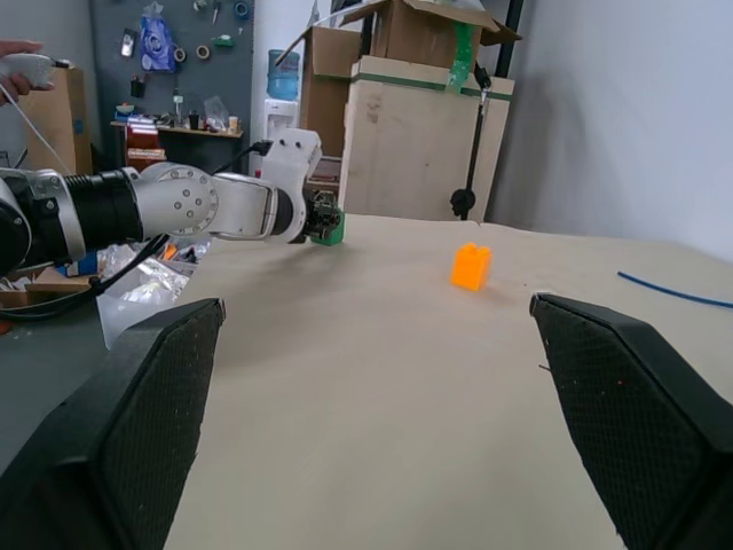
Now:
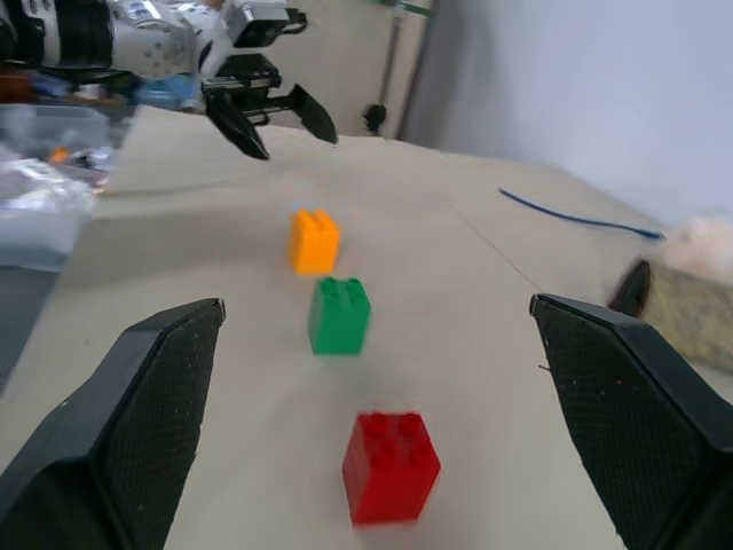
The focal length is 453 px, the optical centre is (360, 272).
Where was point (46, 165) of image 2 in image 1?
[157, 261]
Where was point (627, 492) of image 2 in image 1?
on the gripper
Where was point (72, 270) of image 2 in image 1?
hidden
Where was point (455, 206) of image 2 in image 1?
[564, 292]
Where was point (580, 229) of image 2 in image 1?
[728, 316]
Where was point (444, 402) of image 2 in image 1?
out of view
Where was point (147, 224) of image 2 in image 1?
hidden
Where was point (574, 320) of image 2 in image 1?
on the gripper
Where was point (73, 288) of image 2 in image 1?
hidden
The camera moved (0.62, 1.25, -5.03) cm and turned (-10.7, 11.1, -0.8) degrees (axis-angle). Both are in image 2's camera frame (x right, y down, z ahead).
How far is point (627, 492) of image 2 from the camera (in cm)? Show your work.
In image 1: it moves with the camera, so can't triangulate
Estimated depth ≈ 7.0 cm
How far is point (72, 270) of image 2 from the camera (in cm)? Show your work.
In image 1: hidden, so can't triangulate
Estimated depth ≈ 31.4 cm
